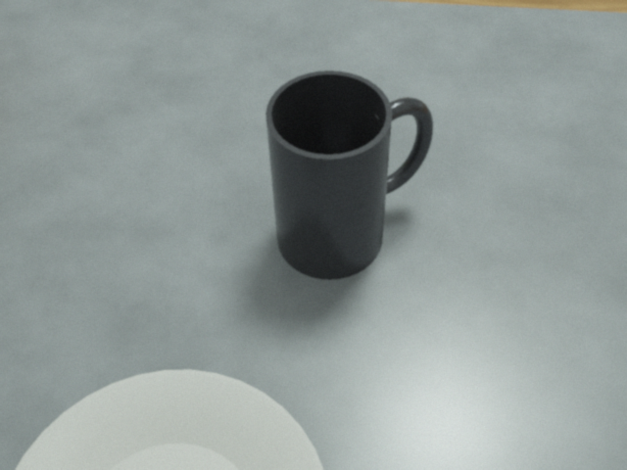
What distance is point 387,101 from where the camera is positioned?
428mm

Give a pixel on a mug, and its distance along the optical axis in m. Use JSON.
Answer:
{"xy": [339, 187], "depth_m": 0.421}

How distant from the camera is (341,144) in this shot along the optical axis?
1.587ft

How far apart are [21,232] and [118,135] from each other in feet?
0.32

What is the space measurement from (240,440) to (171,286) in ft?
0.37

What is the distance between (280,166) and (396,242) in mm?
110

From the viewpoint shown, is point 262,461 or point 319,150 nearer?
point 262,461

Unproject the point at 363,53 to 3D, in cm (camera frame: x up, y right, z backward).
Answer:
(13.6, 3.8, -61.2)

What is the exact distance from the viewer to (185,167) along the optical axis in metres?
0.55

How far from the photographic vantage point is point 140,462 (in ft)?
1.36

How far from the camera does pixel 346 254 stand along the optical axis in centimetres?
46.9

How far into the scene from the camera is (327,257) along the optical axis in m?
0.47

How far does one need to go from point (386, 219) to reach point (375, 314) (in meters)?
0.07

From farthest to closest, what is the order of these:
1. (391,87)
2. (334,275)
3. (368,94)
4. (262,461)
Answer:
(391,87) → (334,275) → (368,94) → (262,461)

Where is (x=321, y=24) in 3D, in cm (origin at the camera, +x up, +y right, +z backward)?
(16.3, 0.6, -63.4)

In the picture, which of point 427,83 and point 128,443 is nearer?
point 128,443

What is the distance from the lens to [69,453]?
41.0 cm

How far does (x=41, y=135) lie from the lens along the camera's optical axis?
0.57 metres
